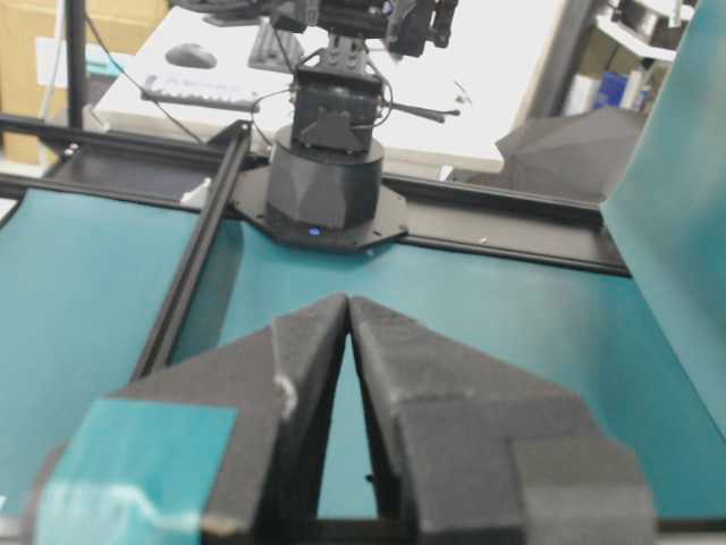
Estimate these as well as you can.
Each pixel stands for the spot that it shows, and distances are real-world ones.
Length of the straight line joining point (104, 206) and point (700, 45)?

26.6in

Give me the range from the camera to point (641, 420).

It's 24.9in away.

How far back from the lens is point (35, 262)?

Estimated at 26.4in.

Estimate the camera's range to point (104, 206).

Somewhere near 30.9in.

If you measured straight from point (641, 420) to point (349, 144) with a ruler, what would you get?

It comes to 15.9in.

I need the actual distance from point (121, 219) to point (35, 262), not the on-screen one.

About 4.5in, straight-line.

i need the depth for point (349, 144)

Point (349, 144) sits about 31.4in away.

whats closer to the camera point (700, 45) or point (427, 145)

It looks like point (700, 45) is nearer.

